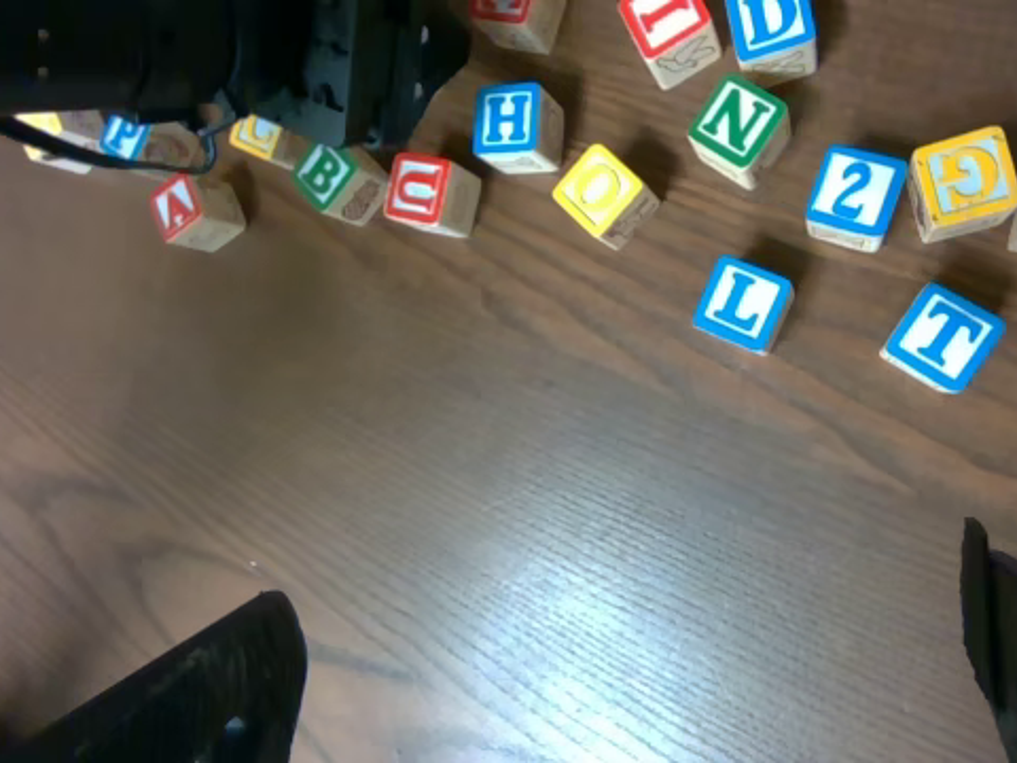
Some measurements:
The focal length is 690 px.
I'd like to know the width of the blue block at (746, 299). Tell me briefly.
Roughly 3.1 centimetres.
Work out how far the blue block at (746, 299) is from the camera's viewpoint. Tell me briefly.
26.6 centimetres or so.
